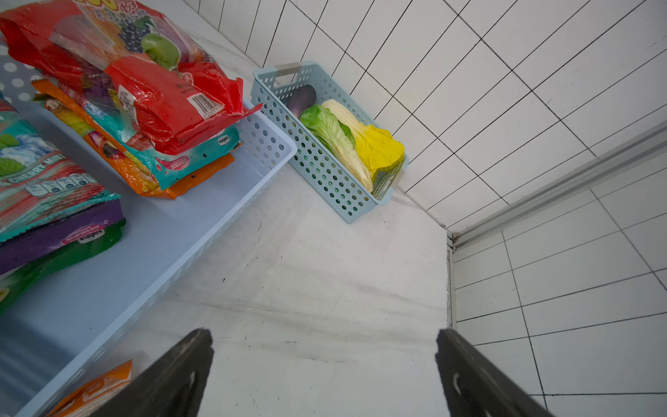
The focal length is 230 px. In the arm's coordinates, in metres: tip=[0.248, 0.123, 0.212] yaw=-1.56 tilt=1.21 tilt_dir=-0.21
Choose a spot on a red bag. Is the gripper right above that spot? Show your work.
Red bag: pixel (109, 47)
Spot straight below the gripper: (222, 383)
Gap right in the image ≈ -0.178 m
Gap up in the image ≈ 0.206 m
Image right, in the arm's axes = (cos(yaw), sin(yaw)) = (cos(-1.56), sin(-1.56)) = (0.011, -1.000)
Image up, in the arm's axes = (-sin(yaw), cos(yaw)) = (1.000, 0.011)
Move = gap right × image right + gap up × image up = -0.178 × (0.011, -1.000) + 0.206 × (1.000, 0.011) = (0.204, 0.180) m
New position = tip + move = (0.248, 0.123) + (0.204, 0.180) = (0.452, 0.303) m
Length of the move = √(0.204² + 0.180²) = 0.272 m
Lined up (within 0.02 m)? 0.272 ≥ 0.02, so no
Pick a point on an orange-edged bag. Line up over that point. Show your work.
Orange-edged bag: pixel (56, 101)
Spot straight below the gripper: (222, 383)
Gap right in the image ≈ -0.244 m
Gap up in the image ≈ 0.224 m
Image right, in the arm's axes = (cos(yaw), sin(yaw)) = (cos(-1.56), sin(-1.56)) = (0.011, -1.000)
Image up, in the arm's axes = (-sin(yaw), cos(yaw)) = (1.000, 0.011)
Move = gap right × image right + gap up × image up = -0.244 × (0.011, -1.000) + 0.224 × (1.000, 0.011) = (0.221, 0.246) m
New position = tip + move = (0.248, 0.123) + (0.221, 0.246) = (0.469, 0.369) m
Length of the move = √(0.221² + 0.246²) = 0.331 m
Lined up already (within 0.02 m)? 0.331 ≥ 0.02, so no
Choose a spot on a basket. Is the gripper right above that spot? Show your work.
Basket: pixel (313, 161)
Spot straight below the gripper: (222, 383)
Gap right in the image ≈ 0.060 m
Gap up in the image ≈ 0.290 m
Image right, in the arm's axes = (cos(yaw), sin(yaw)) = (cos(-1.56), sin(-1.56)) = (0.011, -1.000)
Image up, in the arm's axes = (-sin(yaw), cos(yaw)) = (1.000, 0.011)
Move = gap right × image right + gap up × image up = 0.060 × (0.011, -1.000) + 0.290 × (1.000, 0.011) = (0.291, -0.057) m
New position = tip + move = (0.248, 0.123) + (0.291, -0.057) = (0.539, 0.066) m
Length of the move = √(0.291² + (-0.057)²) = 0.297 m
Lined up (within 0.02 m)? 0.297 ≥ 0.02, so no
